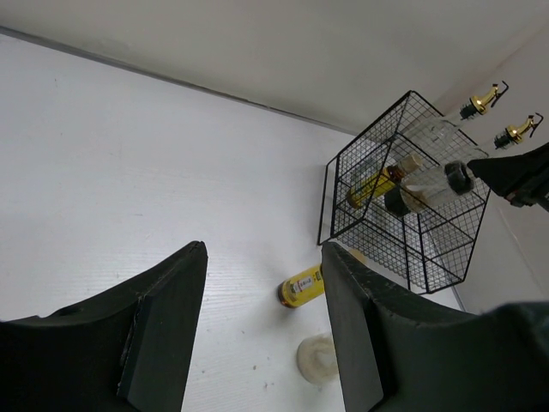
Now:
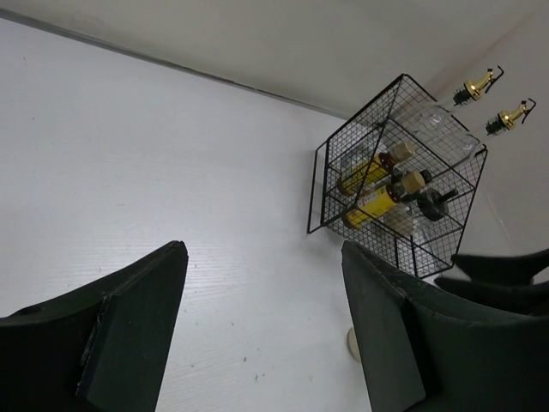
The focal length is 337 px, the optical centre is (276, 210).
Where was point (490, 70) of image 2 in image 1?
[495, 85]
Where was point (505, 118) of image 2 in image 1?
[513, 132]
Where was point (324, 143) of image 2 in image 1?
[334, 158]
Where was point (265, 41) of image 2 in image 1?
[277, 62]
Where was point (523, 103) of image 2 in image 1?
[530, 117]
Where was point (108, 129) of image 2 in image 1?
[128, 144]
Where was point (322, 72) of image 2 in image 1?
[332, 90]
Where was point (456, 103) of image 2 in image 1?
[463, 117]
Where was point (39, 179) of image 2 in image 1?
[64, 190]
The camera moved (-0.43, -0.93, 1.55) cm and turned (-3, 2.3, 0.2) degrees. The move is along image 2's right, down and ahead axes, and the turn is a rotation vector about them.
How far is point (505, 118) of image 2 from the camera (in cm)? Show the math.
In image 1: (513, 132)
Lens distortion: small
With the camera's turn undone = (513, 132) rotated by (3, -2.3, -0.2) degrees = (496, 115)
Shift in x = 496 − 505 = -9 px, too small to triangulate
Depth by eye ≈ 54.1 cm
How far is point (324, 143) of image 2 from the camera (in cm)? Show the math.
In image 1: (334, 158)
Lens distortion: small
With the camera's turn undone = (334, 158) rotated by (3, -2.3, -0.2) degrees = (320, 140)
Shift in x = 320 − 324 = -4 px, too small to triangulate
Depth by eye ≈ 72.0 cm
